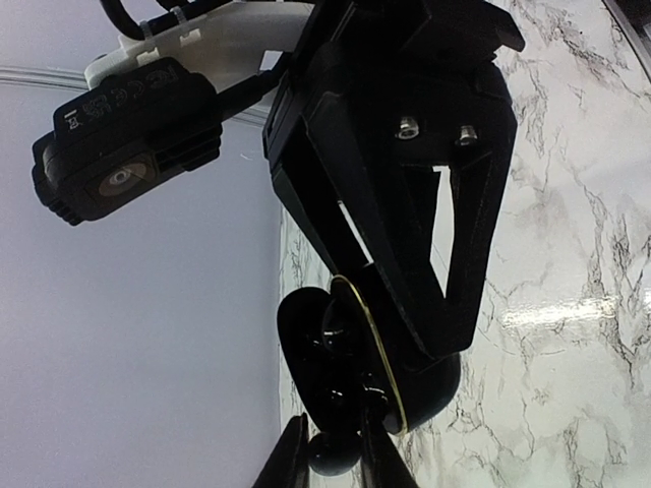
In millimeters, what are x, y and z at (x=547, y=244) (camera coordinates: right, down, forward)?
(180, -6, 248)

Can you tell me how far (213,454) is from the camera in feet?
1.995

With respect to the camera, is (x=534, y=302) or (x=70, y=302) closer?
(x=534, y=302)

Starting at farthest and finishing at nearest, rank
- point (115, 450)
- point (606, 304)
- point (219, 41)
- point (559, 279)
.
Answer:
point (115, 450) > point (559, 279) > point (606, 304) > point (219, 41)

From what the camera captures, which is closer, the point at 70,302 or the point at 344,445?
the point at 344,445

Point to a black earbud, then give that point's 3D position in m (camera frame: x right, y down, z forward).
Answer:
(333, 454), at (0.000, 0.057, 0.085)

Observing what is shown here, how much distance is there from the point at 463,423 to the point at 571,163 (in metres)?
0.262

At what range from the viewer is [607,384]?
185mm

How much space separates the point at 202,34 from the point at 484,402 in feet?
1.107

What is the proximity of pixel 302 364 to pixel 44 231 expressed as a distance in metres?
0.710

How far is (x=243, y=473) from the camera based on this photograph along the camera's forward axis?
62.8cm

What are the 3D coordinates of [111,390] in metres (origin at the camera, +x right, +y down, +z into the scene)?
(-0.431, 0.273, 0.539)

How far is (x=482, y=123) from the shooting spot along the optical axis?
0.090 metres

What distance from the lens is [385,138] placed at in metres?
0.079

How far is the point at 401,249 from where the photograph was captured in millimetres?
85

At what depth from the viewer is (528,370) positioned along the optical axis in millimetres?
248

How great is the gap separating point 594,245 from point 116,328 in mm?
738

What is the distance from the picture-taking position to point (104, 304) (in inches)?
22.41
